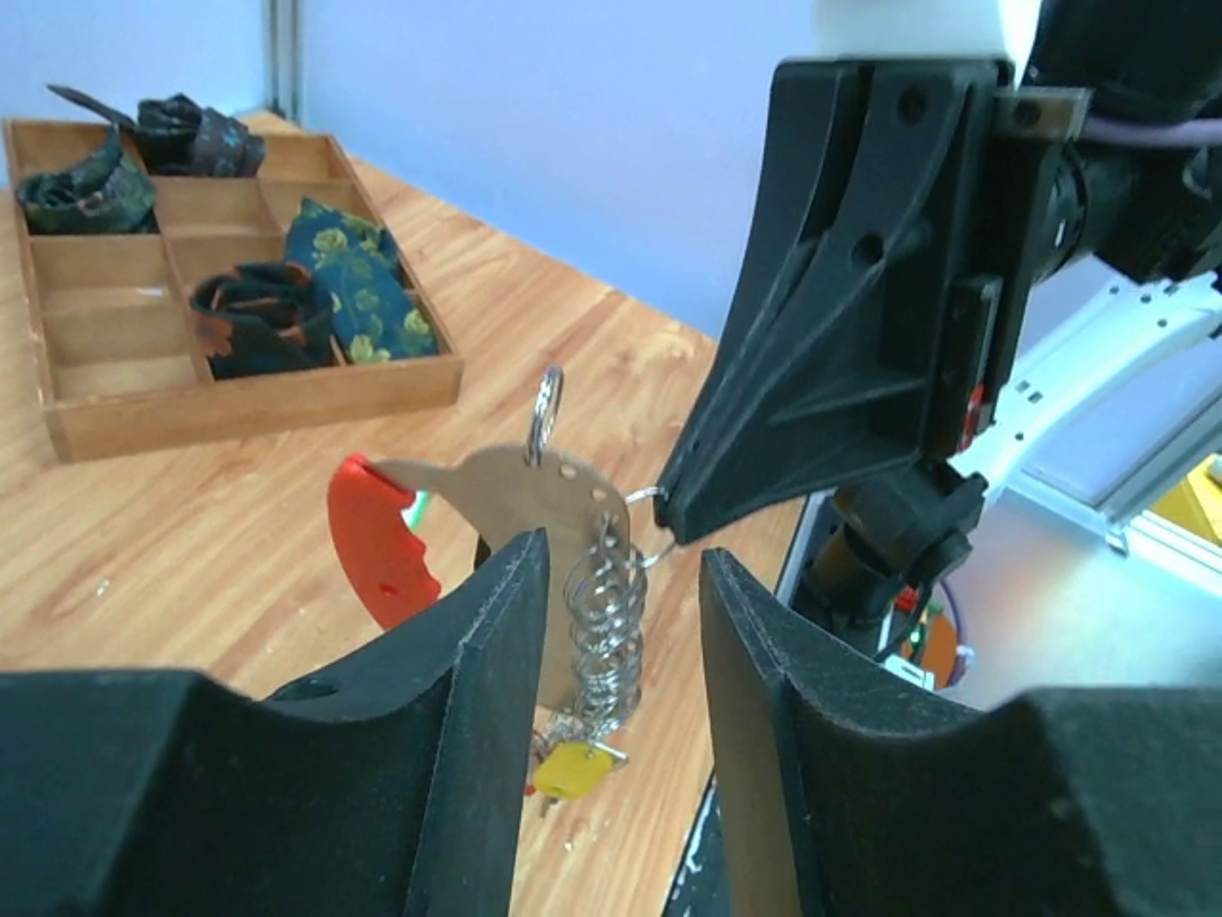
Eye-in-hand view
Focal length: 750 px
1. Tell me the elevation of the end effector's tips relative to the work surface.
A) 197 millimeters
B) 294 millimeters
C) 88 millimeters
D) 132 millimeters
B
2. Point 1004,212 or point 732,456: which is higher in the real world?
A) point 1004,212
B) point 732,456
A
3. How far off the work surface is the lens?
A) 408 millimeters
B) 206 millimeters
A
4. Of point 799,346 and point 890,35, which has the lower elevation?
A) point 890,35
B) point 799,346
B
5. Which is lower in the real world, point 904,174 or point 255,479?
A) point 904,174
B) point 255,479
B
